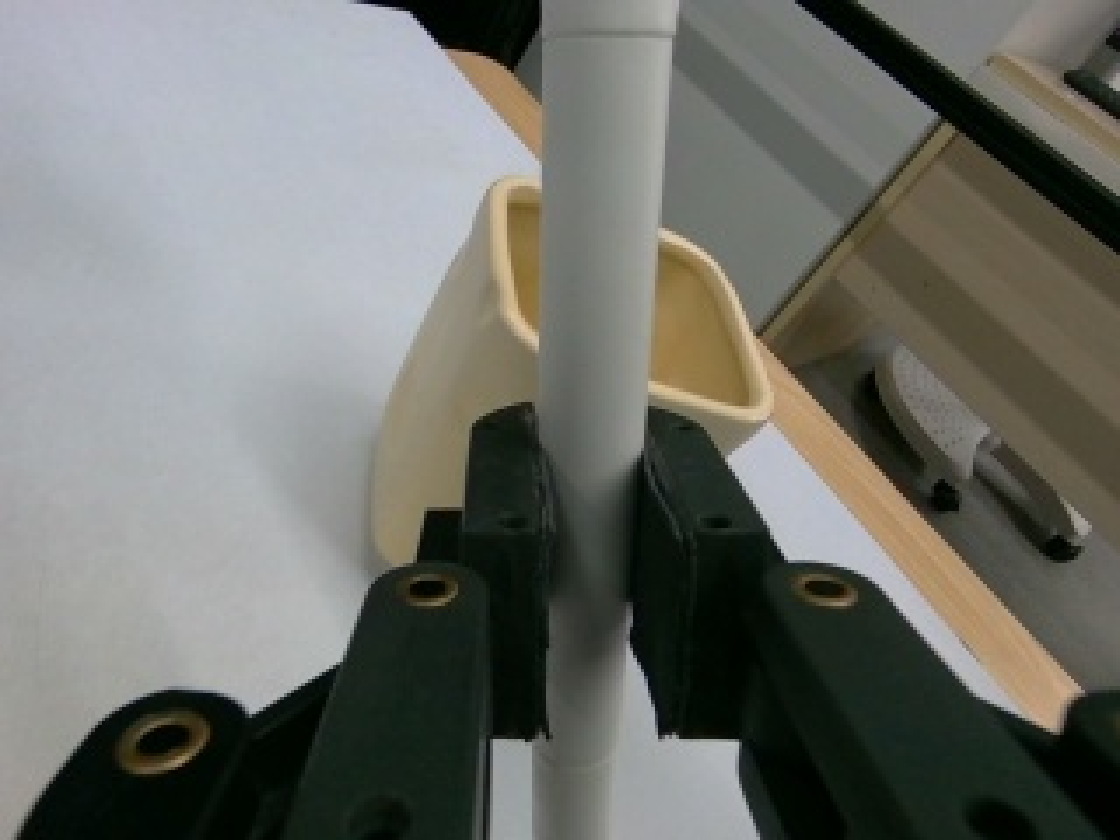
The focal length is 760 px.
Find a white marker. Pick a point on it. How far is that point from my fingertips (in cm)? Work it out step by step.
Where the fingertips would meet: at (577, 463), depth ≈ 11.2 cm
White marker: at (593, 264), depth ≈ 8.1 cm
Forward = object depth − fingertip depth = 8.1 − 11.2 = -3.1 cm
Right of the fingertips ≈ -0.1 cm
Down from the fingertips ≈ -2.3 cm
Total distance = √(forward² + right² + down²) = √((-3.1)² + (-0.1)² + (-2.3)²) = 3.9 cm
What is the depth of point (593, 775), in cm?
11.0
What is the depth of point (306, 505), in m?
0.25
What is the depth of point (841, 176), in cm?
132.6
